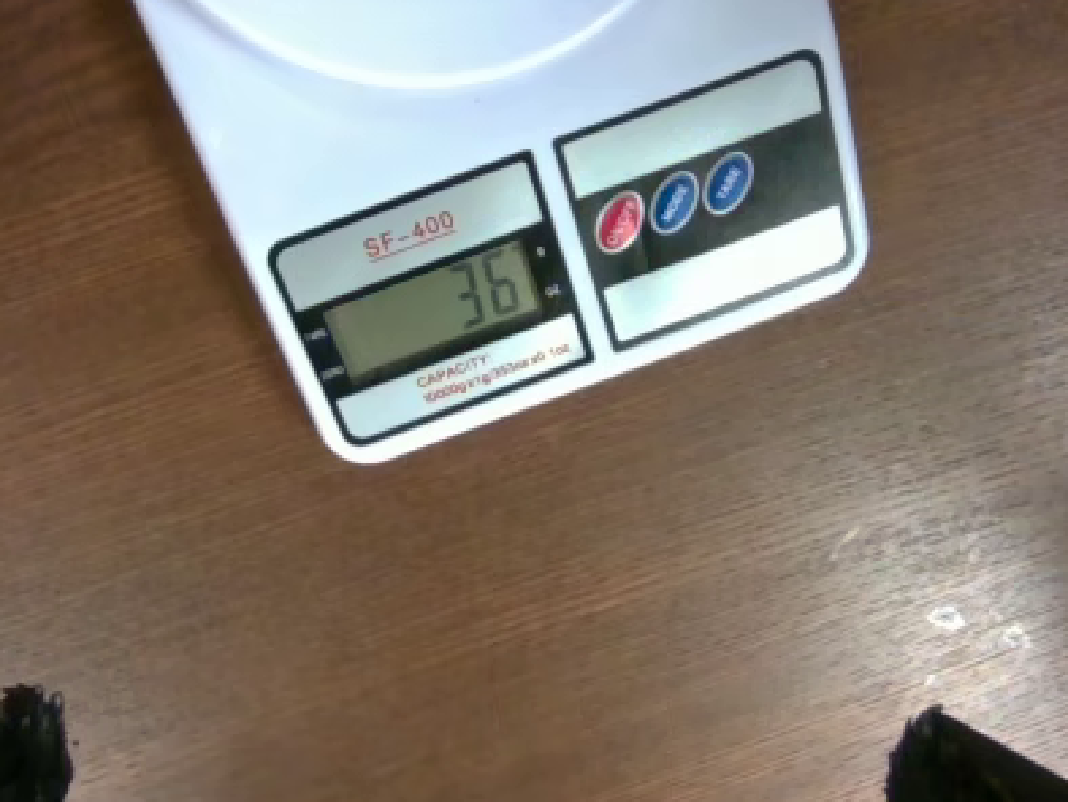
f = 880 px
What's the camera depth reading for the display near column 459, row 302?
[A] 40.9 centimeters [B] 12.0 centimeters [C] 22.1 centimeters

C

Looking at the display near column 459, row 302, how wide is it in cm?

1.8 centimeters

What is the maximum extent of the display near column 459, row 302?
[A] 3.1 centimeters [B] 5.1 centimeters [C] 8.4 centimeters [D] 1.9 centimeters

B

